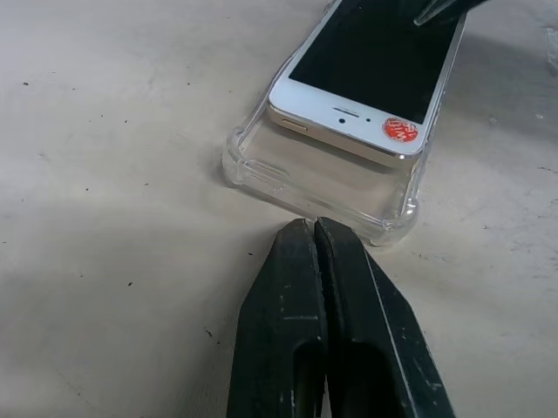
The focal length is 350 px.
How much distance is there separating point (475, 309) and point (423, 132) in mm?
56

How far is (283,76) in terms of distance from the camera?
0.398ft

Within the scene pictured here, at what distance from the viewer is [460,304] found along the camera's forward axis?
92mm

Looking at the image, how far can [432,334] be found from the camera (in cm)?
8.7

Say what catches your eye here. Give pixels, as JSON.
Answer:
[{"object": "clear plastic phone case", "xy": [323, 178]}]

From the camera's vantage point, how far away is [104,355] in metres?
0.078

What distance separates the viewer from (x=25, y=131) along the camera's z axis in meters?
0.113

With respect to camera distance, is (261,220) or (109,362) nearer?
(109,362)

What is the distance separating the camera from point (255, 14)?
0.162 meters

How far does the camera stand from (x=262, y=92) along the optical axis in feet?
0.429

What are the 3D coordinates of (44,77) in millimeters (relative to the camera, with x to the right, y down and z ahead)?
(-90, -51, 129)

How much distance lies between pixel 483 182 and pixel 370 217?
0.046m

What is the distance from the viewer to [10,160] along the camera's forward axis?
0.347ft

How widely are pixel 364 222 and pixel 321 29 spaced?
0.086m

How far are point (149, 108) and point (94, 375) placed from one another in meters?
0.088

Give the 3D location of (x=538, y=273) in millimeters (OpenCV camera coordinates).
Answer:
(75, 18, 98)

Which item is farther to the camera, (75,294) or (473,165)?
(473,165)

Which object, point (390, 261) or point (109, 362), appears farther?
point (390, 261)
